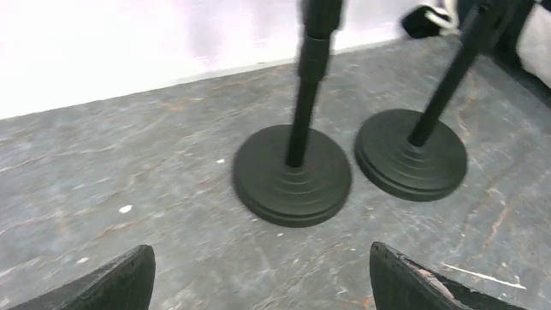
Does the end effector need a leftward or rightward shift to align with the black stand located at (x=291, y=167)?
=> right
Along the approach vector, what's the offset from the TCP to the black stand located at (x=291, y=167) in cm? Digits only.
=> 15.8
